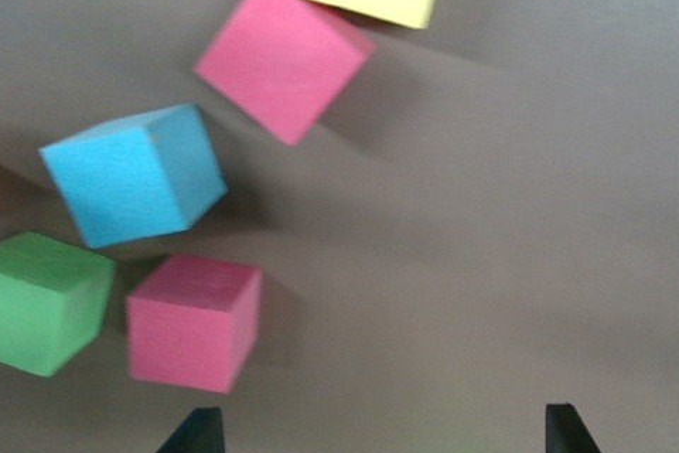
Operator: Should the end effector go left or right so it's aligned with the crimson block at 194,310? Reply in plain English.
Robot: From what I can see, left.
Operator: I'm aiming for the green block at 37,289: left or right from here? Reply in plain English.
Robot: That's left.
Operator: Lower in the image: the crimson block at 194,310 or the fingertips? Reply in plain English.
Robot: In the image, the fingertips appear lower than the crimson block at 194,310.
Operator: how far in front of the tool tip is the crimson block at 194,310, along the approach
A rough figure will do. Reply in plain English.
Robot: Looks like 0.15 meters.
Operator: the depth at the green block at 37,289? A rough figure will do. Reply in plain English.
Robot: Roughly 0.31 meters from the viewpoint.
